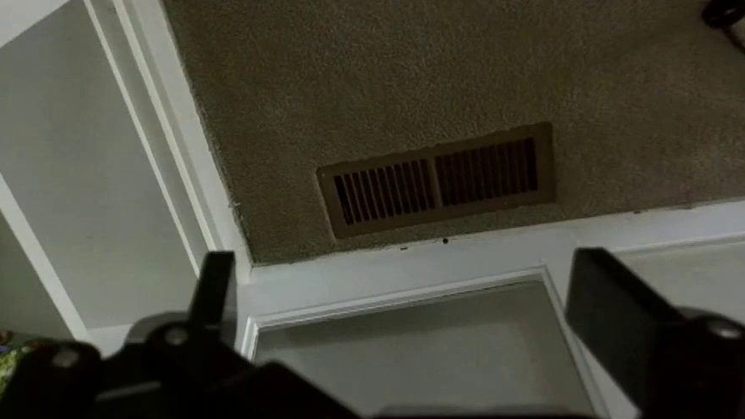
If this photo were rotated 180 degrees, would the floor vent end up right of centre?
no
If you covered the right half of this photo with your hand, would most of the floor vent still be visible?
no
